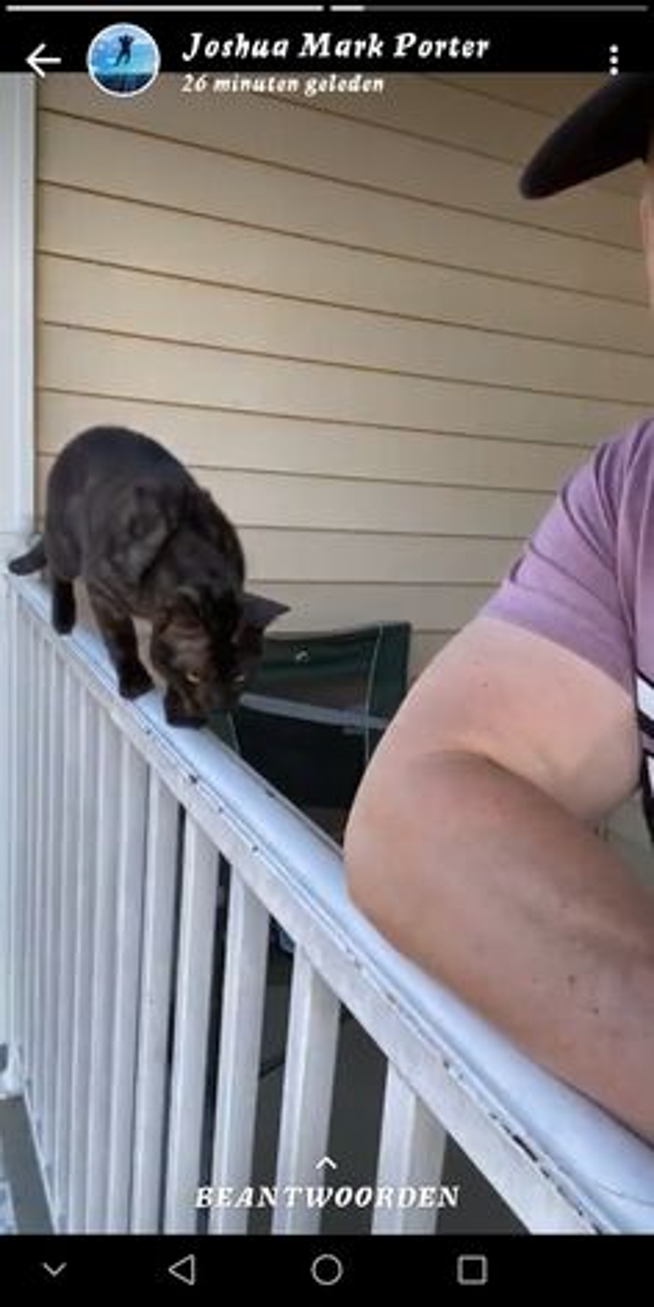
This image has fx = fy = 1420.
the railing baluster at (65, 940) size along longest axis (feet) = 3
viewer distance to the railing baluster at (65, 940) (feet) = 7
